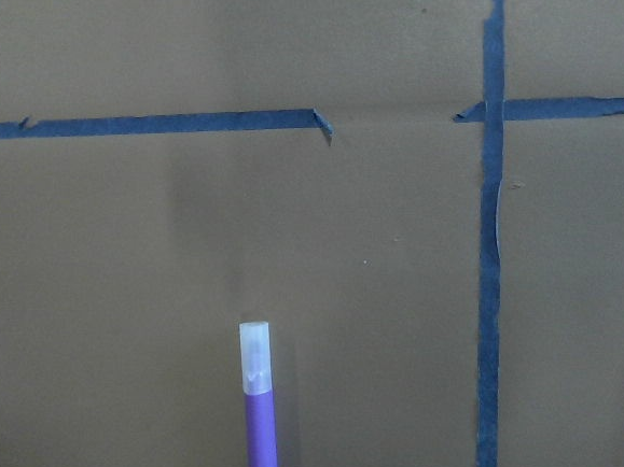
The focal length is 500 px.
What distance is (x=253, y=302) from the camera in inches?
10.71

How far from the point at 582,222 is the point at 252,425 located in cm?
19.4

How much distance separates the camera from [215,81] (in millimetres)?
276

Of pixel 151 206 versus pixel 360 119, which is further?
pixel 151 206

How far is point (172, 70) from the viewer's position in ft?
0.921

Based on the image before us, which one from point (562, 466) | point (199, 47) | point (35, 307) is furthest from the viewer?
point (35, 307)

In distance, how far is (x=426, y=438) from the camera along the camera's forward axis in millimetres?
255

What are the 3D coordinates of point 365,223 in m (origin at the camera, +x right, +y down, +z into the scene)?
(0.028, -0.005, 0.260)

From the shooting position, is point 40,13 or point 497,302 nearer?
point 497,302

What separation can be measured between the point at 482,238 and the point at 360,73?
0.105 meters

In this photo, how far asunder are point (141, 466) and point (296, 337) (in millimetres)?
121

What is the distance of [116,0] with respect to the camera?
0.288 m

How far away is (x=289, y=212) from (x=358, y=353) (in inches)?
3.28

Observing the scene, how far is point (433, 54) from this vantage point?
254mm

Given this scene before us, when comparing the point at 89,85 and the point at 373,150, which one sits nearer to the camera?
the point at 373,150

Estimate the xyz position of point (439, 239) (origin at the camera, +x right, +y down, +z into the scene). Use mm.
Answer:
(65, 3, 253)

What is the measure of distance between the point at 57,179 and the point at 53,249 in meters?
0.042

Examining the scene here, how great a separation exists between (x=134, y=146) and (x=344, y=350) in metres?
0.164

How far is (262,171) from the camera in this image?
27.1 centimetres

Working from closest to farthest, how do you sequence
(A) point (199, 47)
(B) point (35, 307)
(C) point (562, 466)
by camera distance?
(C) point (562, 466), (A) point (199, 47), (B) point (35, 307)

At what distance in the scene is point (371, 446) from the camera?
26.0 centimetres

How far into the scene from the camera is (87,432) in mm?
292

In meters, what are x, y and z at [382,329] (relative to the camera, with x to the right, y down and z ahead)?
(0.036, 0.050, 0.259)
